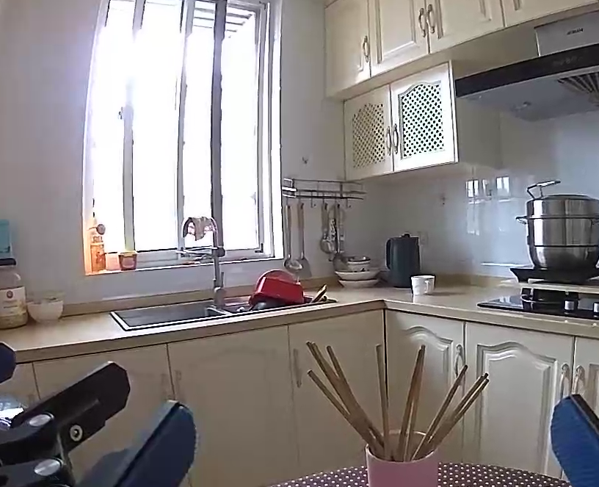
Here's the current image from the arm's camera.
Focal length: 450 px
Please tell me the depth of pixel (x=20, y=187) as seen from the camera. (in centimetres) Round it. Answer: 157 centimetres from the camera.
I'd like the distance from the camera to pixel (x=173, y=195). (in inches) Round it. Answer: Approximately 80 inches.
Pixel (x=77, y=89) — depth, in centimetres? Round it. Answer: I'd estimate 169 centimetres.
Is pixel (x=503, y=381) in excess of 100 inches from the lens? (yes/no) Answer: No.
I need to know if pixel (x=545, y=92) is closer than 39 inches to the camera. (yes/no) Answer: No.
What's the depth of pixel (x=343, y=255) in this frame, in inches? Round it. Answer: It's 93 inches away.
